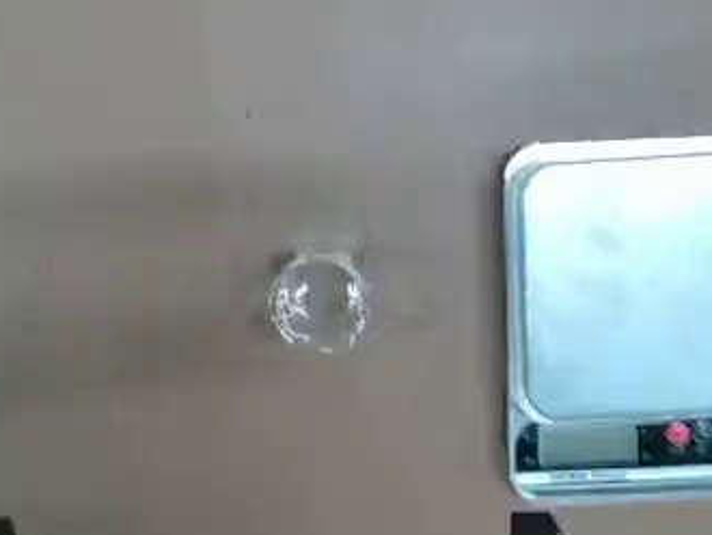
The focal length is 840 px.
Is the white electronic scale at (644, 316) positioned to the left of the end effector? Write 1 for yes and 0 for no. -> 0
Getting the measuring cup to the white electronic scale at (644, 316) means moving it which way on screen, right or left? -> right
